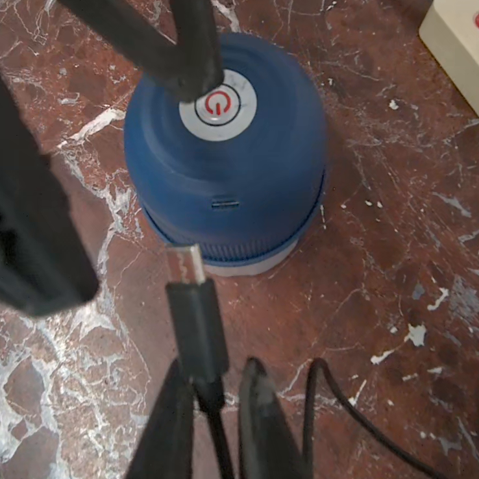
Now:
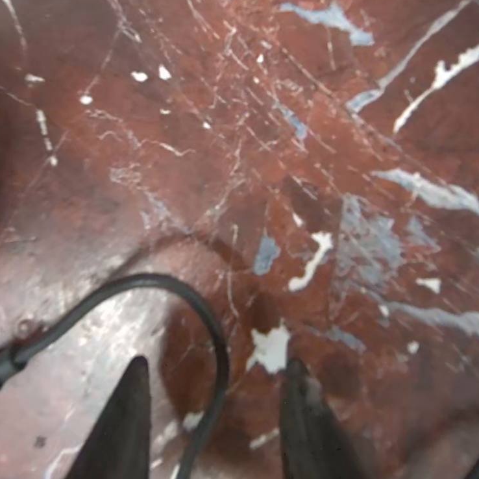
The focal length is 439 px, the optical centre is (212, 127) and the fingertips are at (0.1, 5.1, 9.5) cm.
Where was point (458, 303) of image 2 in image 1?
out of view
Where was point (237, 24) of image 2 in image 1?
[413, 194]
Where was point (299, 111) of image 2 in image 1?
[437, 235]
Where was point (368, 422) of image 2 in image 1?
[460, 381]
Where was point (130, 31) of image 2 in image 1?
[366, 184]
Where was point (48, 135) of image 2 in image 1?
[324, 216]
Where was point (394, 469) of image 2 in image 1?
[471, 406]
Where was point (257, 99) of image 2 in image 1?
[419, 225]
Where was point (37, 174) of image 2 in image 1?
[316, 231]
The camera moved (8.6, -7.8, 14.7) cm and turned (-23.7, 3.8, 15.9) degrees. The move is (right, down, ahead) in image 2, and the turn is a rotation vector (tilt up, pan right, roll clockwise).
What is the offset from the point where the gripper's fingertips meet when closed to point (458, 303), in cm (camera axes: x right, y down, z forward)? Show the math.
In image 1: out of view, so can't triangulate
Estimated depth ≈ 9.7 cm
Right of the camera ≈ 5.5 cm
Down from the camera ≈ 3.6 cm
Offset = (right, down, depth) − fingertips = (5.5, 3.6, 9.7) − (0.1, 5.1, 9.5) = (5.4, -1.5, 0.2) cm
Is that point where the fingertips would close? no
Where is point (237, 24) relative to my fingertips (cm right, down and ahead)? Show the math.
In image 1: (413, 194)
Lens distortion: small
Corrected for the turn = (413, 194) rotated by (23.7, -3.8, -15.9) degrees = (373, -44)
Parallax in x = 373 − 237 = 136 px
Pixels from centre = 373 − 212 = 161 px
Depth = (focal length × move right − pixels from centre × move ahead) ÷ parallax = (439 × 8.6 − 161 × 14.7) ÷ 136 = (3775.4 − 2366.7) ÷ 136 = 1408.7 ÷ 136 = 10.4 cm
Right of the camera = (x − centre x) × depth ÷ focal length = (237 − 212) × 10.4 ÷ 439 = 0.6 cm
Down from the camera = (y − centre y) × depth ÷ focal length = (24 − 127) × 10.4 ÷ 439 = -2.4 cm
Offset = (right, down, depth) − fingertips = (0.6, -2.4, 10.4) − (0.1, 5.1, 9.5) = (0.5, -7.5, 0.9) cm
Is that point where the fingertips would close? no
